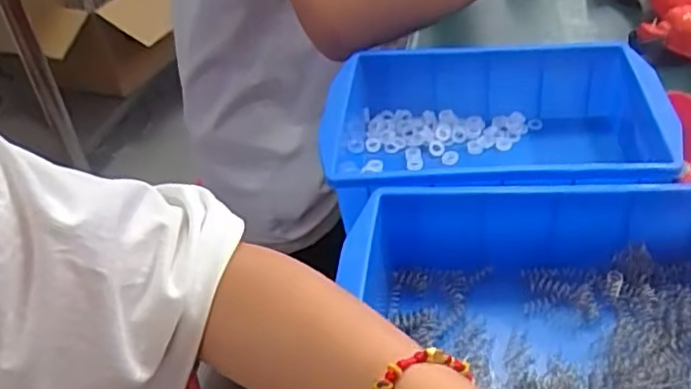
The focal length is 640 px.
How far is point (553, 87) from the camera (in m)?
0.474
